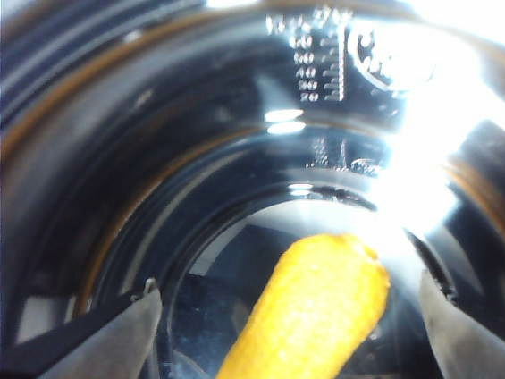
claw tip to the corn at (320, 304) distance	0.01 metres
